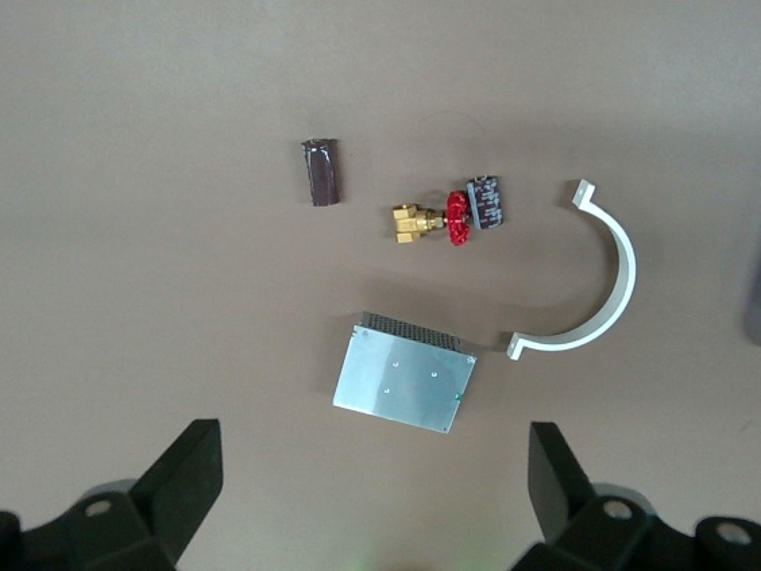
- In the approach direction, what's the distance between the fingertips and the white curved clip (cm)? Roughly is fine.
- 38 cm
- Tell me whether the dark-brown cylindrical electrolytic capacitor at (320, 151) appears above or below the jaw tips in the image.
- above
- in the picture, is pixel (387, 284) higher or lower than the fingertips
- higher
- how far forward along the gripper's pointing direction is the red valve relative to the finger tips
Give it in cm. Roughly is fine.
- 34 cm
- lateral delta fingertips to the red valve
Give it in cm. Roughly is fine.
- right 6 cm
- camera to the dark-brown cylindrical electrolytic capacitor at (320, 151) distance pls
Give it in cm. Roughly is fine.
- 49 cm
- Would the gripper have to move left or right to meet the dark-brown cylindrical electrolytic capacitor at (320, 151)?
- left
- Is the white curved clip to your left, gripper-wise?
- nope
